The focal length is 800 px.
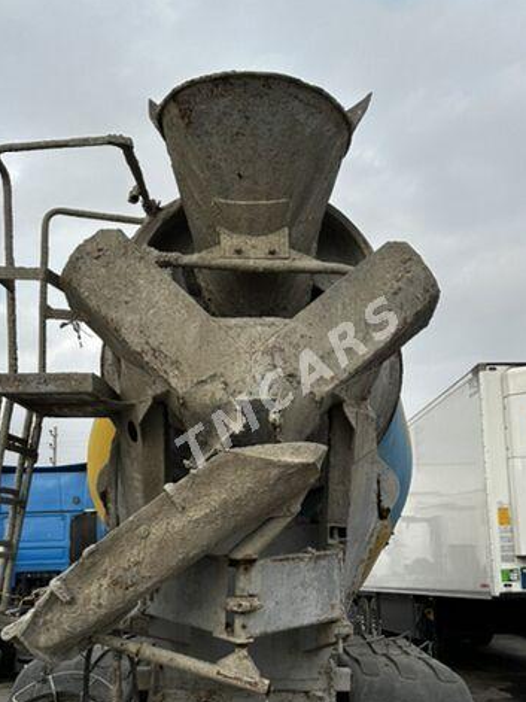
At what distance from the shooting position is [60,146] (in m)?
4.05

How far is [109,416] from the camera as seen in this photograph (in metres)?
3.44

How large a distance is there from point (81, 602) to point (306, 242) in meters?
1.72

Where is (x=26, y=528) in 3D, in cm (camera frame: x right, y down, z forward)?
(-361, 271, 1215)

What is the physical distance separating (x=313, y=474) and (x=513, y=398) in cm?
692

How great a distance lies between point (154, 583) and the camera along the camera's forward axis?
2.61 metres

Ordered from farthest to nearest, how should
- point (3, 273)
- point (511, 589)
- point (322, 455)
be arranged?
1. point (511, 589)
2. point (3, 273)
3. point (322, 455)

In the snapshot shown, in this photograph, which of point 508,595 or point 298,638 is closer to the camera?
point 298,638

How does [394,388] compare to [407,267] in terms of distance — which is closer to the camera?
[407,267]

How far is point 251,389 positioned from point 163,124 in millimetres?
1192

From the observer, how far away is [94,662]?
3575mm

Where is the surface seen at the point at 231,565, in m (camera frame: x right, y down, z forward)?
(-0.11, 0.77, 2.80)

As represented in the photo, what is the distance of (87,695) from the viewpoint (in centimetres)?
345

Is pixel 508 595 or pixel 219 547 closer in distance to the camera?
pixel 219 547

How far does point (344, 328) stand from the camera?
2937 millimetres

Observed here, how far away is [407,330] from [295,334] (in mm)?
422

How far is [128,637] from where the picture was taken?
3.48m

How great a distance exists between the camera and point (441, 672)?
151 inches

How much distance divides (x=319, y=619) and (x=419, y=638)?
31.2 ft

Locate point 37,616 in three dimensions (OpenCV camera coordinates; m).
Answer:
(-0.76, 0.90, 2.67)

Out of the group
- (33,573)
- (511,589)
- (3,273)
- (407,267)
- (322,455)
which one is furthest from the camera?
(33,573)

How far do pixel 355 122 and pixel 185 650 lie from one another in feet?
7.77

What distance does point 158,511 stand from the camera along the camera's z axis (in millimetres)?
2580
